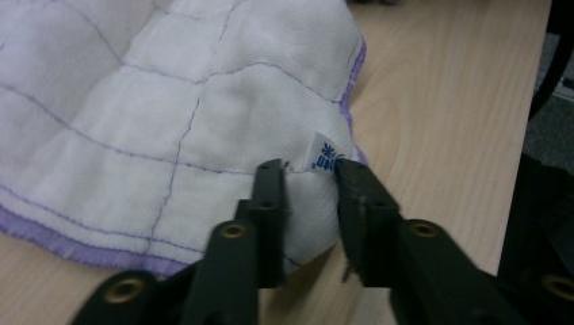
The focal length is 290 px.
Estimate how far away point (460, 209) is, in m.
0.114
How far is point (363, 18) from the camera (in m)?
0.172
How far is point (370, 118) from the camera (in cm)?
13.6
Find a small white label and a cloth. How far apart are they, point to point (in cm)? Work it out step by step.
Small white label: pixel (324, 152), depth ≈ 10.0 cm
Cloth: pixel (164, 92), depth ≈ 12.8 cm
Gap in the image plane ≈ 7.2 cm
Depth gap = 12.8 − 10.0 = 2.8 cm
Straight-line distance = √(gap in the image plane² + depth gap²) = √(7.2² + 2.8²) = 7.7 cm
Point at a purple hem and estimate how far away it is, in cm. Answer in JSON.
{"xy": [345, 99], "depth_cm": 12.9}
